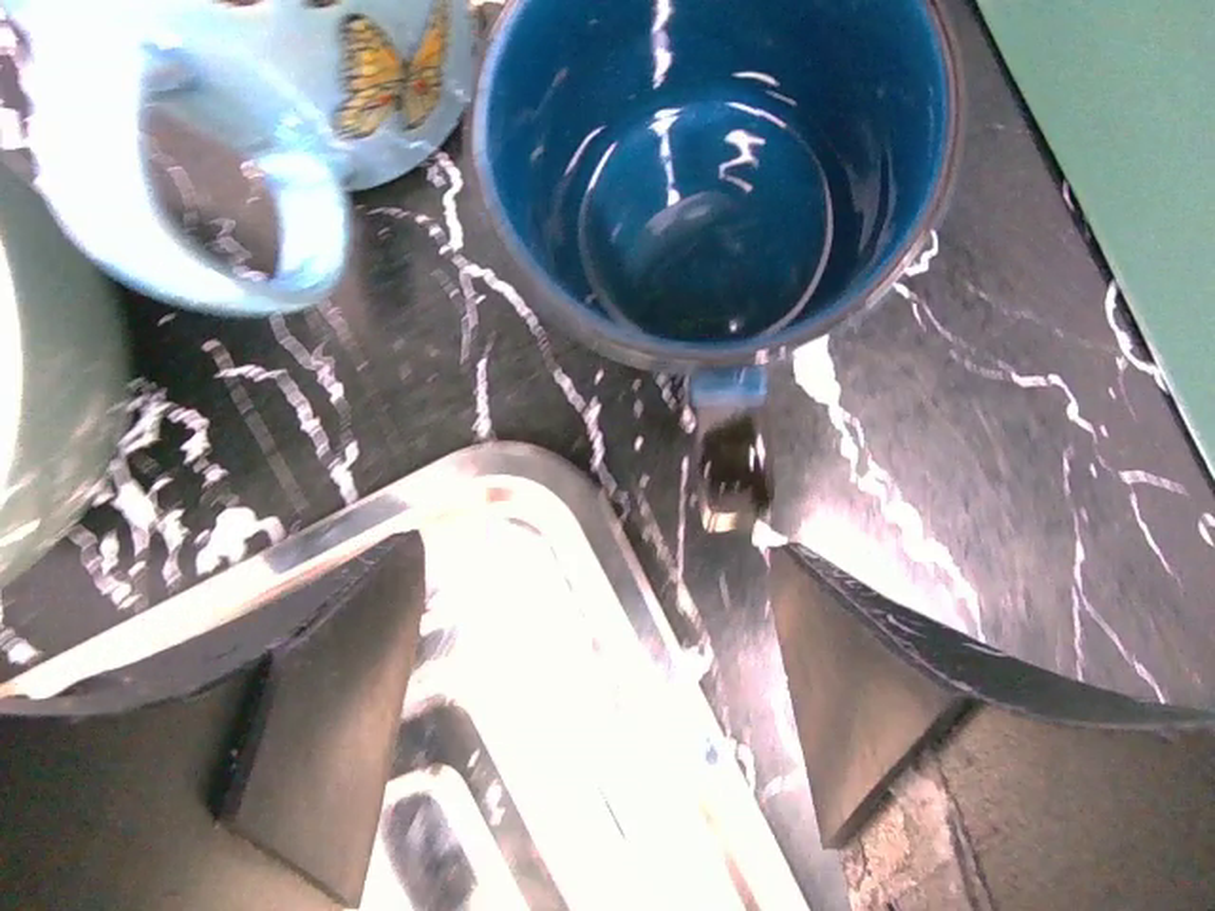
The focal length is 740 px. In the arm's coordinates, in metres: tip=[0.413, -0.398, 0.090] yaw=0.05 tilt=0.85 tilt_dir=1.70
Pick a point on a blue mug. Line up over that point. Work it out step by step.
Blue mug: pixel (710, 171)
Spot straight below the gripper: (627, 523)
Offset right in the picture: about 0.023 m
Offset up in the picture: about 0.098 m
Picture right, in the arm's axes = (cos(yaw), sin(yaw)) = (cos(0.05), sin(0.05)) = (0.999, 0.050)
Picture up, in the arm's axes = (-sin(yaw), cos(yaw)) = (-0.050, 0.999)
Move = offset right * picture right + offset up * picture up = 0.023 * (0.999, 0.050) + 0.098 * (-0.050, 0.999) = (0.018, 0.099) m
Target = tip + move = (0.413, -0.398) + (0.018, 0.099) = (0.431, -0.299) m
Length of the move = sqrt(0.018^2 + 0.099^2) = 0.101 m
Lined up to begin with (within 0.02 m)? 0.101 >= 0.02, so no
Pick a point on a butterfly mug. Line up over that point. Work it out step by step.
Butterfly mug: pixel (285, 114)
Spot straight below the gripper: (627, 523)
Offset right in the picture: about -0.074 m
Offset up in the picture: about 0.098 m
Picture right, in the arm's axes = (cos(yaw), sin(yaw)) = (cos(0.05), sin(0.05)) = (0.999, 0.050)
Picture up, in the arm's axes = (-sin(yaw), cos(yaw)) = (-0.050, 0.999)
Move = offset right * picture right + offset up * picture up = -0.074 * (0.999, 0.050) + 0.098 * (-0.050, 0.999) = (-0.079, 0.094) m
Target = tip + move = (0.413, -0.398) + (-0.079, 0.094) = (0.334, -0.304) m
Length of the move = sqrt((-0.079)^2 + 0.094^2) = 0.123 m
Lined up to begin with (within 0.02 m)? 0.123 >= 0.02, so no
